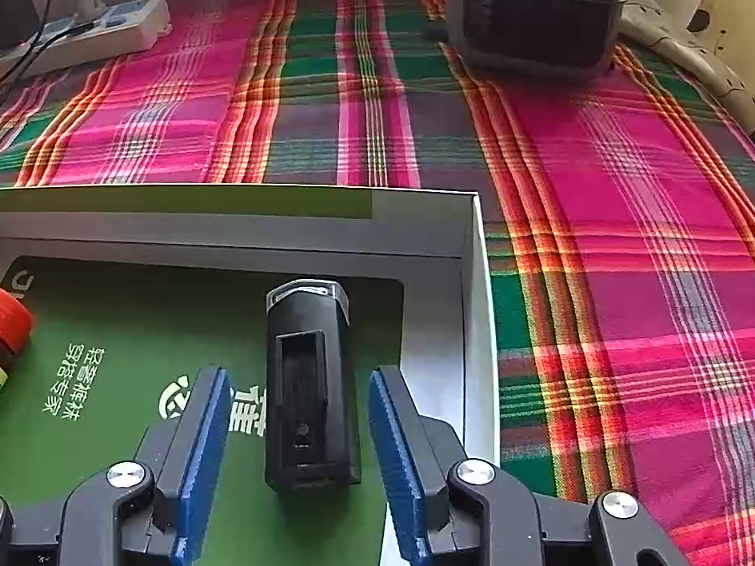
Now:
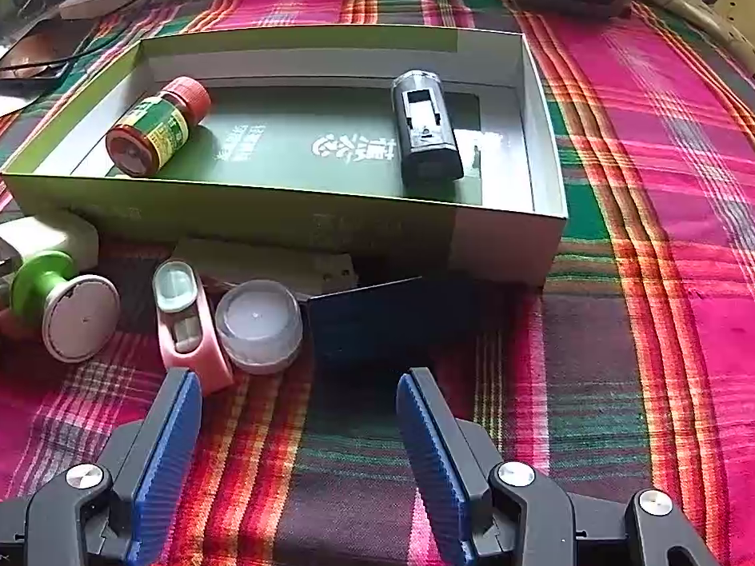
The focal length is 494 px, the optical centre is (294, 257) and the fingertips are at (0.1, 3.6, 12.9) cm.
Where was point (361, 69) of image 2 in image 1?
[243, 236]
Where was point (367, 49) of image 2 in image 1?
[249, 213]
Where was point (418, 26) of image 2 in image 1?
[324, 158]
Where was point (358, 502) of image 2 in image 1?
out of view
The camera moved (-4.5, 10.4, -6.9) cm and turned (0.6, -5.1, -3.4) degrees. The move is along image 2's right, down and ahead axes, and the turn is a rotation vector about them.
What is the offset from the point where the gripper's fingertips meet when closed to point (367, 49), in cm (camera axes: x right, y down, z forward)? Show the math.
Same point in image 1: (249, 213)
Lens distortion: too large to triangulate
Depth ≈ 26.1 cm
Right of the camera ≈ 4.2 cm
Down from the camera ≈ -11.8 cm
Offset = (right, down, depth) - fingertips = (4.2, -11.8, 26.1) - (0.1, 3.6, 12.9) = (4.1, -15.4, 13.2) cm
Is that point where the fingertips would close? no
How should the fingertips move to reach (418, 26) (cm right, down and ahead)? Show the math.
Same point in image 1: (324, 158)
Lens distortion: too large to triangulate
Depth ≈ 24.4 cm
Right of the camera ≈ 6.8 cm
Down from the camera ≈ -12.7 cm
Offset = (right, down, depth) - fingertips = (6.8, -12.7, 24.4) - (0.1, 3.6, 12.9) = (6.7, -16.3, 11.5) cm
Is that point where the fingertips would close? no
